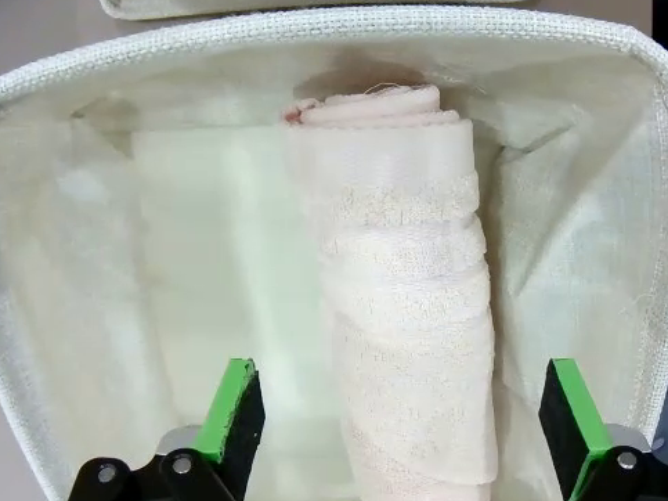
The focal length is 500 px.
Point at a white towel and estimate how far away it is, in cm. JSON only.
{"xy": [385, 162], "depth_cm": 15.7}
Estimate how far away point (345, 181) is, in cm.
16.0
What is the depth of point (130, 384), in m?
0.211
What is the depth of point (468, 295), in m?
0.179
